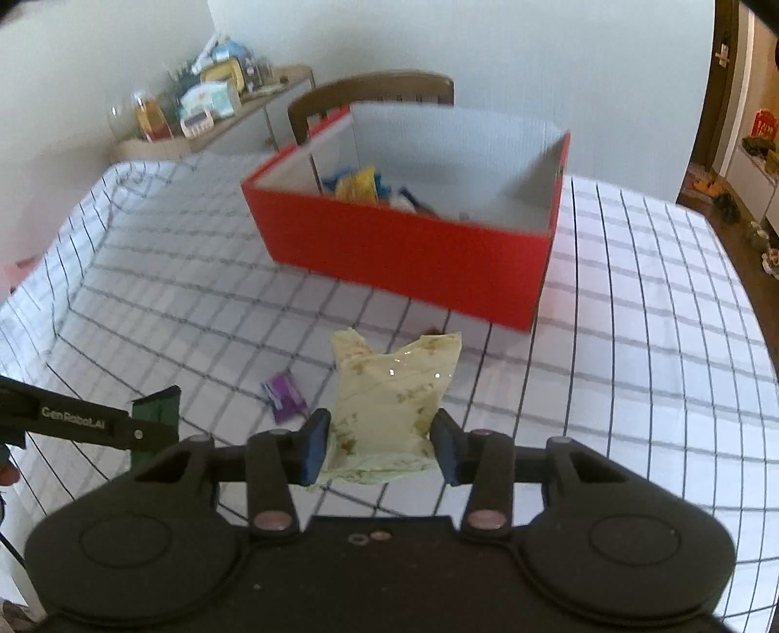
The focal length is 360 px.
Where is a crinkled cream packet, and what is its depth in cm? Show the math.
Pixel: (389, 395)
Edges: (382, 484), (395, 351)
Apparent span = sqrt((395 - 382)^2 + (484 - 351)^2) = 134 px
Physical span ≈ 5.4 cm
Depth = focal length * physical span / apparent span = 360 * 5.4 / 134 = 14.5 cm
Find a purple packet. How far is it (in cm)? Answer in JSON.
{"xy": [285, 395], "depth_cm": 27.8}
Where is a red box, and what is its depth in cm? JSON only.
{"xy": [403, 253], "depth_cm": 27.8}
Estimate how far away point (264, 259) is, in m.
0.398
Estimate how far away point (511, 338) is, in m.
0.292
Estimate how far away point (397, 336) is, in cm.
30.8
